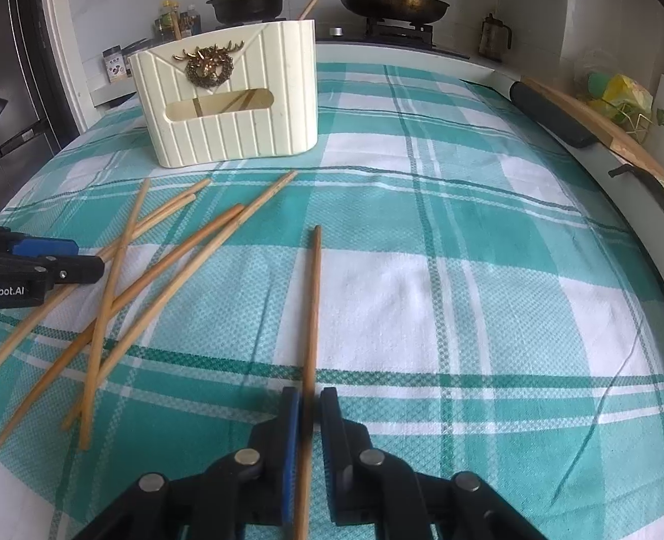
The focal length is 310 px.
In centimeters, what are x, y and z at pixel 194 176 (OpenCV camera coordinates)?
(-11.9, -8.6, 24.8)

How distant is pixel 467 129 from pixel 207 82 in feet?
0.997

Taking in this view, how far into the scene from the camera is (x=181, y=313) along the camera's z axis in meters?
0.152

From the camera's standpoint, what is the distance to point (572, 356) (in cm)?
13.5

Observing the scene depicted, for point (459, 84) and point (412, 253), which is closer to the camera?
point (412, 253)

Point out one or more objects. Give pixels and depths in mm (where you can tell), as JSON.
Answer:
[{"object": "pot", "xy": [247, 1]}, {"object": "pan", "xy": [391, 0]}, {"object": "wooden board", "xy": [581, 111]}, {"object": "holder", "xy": [227, 111], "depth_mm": 232}, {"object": "single chopstick", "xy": [313, 293], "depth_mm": 161}]

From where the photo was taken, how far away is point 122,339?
134 millimetres

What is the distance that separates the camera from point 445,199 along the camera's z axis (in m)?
0.226

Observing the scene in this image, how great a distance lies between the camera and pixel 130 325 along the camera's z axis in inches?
5.64

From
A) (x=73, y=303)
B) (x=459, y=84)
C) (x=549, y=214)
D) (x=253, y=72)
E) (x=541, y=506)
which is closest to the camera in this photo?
(x=541, y=506)

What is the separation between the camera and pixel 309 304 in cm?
15.6

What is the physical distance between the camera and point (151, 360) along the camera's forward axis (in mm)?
131

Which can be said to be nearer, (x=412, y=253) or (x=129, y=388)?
(x=129, y=388)

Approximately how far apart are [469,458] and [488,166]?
27.0 cm

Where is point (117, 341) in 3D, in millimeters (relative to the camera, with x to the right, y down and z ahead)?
(-116, 35, 136)

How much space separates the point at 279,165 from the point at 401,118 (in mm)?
189

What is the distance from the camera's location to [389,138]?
0.981ft

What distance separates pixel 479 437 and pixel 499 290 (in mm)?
89
